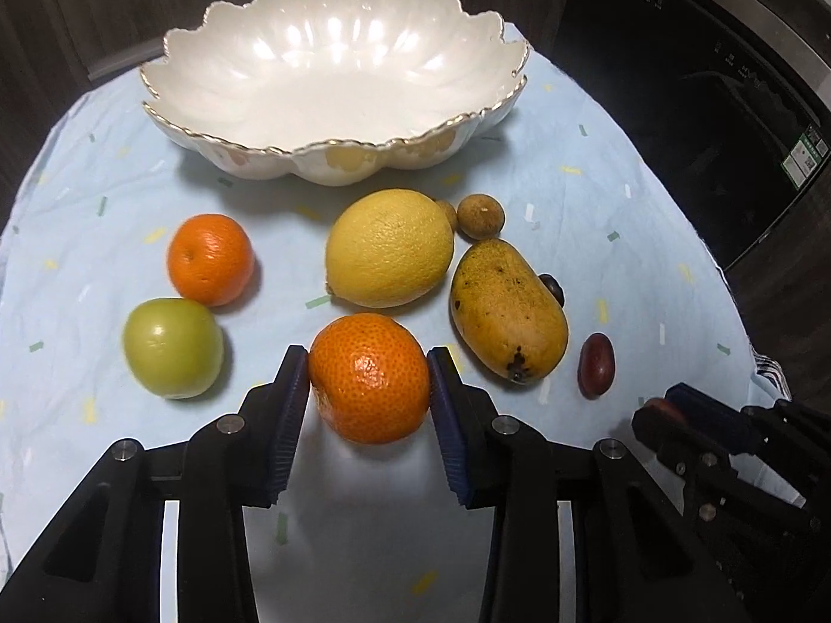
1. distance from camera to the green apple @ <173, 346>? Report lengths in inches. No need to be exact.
5 inches.
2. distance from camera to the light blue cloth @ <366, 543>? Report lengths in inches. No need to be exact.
5 inches.
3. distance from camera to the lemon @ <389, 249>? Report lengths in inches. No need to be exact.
6 inches.
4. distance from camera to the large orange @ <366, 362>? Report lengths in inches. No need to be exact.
4 inches.
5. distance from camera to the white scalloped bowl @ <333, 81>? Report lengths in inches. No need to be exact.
11 inches.
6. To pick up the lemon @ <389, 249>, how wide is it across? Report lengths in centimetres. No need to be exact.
6 centimetres.
